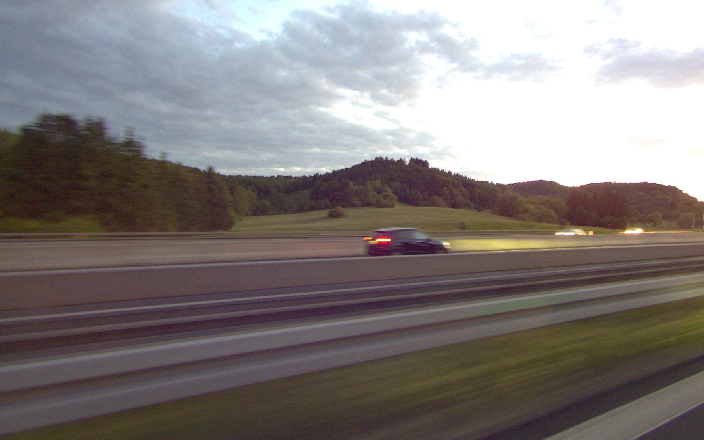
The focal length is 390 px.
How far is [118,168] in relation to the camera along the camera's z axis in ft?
213

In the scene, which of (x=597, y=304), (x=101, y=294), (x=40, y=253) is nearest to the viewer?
(x=597, y=304)

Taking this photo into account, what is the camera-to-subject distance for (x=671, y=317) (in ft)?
19.5

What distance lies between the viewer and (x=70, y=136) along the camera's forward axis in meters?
64.8

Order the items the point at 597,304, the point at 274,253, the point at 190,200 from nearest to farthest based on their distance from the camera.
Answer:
the point at 597,304 < the point at 274,253 < the point at 190,200

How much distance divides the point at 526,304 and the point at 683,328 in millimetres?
3517

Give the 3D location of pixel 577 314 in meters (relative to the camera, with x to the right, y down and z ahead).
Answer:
(2.44, 0.98, 4.13)

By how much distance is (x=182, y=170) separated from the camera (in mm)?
80230

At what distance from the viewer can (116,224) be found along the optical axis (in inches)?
2467

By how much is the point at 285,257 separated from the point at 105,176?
60.4m

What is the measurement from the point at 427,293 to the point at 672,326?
11.1ft

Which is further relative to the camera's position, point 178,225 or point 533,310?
point 178,225

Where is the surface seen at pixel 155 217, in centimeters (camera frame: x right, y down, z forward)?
(-3371, -34, 6792)

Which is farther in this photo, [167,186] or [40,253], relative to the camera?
[167,186]

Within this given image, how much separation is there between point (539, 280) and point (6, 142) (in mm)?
84373

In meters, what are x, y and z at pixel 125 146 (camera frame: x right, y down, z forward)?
(-38.08, -11.99, 66.63)

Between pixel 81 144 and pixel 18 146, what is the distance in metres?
9.59

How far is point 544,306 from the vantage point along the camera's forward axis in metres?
3.87

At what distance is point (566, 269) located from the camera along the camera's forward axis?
186 inches

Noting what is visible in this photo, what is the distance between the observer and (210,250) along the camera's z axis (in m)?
17.5

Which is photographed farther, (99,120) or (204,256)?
(99,120)

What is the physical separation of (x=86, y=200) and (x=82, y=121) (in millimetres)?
13425

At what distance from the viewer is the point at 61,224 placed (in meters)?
54.2
